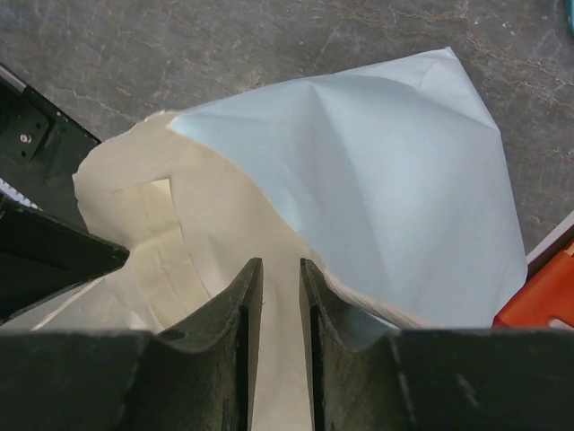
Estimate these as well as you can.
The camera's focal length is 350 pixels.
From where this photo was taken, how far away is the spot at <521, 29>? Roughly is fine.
About 33 centimetres.

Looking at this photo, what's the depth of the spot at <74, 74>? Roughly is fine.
Depth: 39 centimetres.

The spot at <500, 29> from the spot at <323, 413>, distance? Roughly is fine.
About 38 centimetres, straight-line.

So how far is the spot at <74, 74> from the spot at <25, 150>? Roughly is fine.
About 11 centimetres.

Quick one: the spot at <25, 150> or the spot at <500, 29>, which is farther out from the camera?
The farther one is the spot at <25, 150>.

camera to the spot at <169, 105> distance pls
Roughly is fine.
About 39 centimetres from the camera.

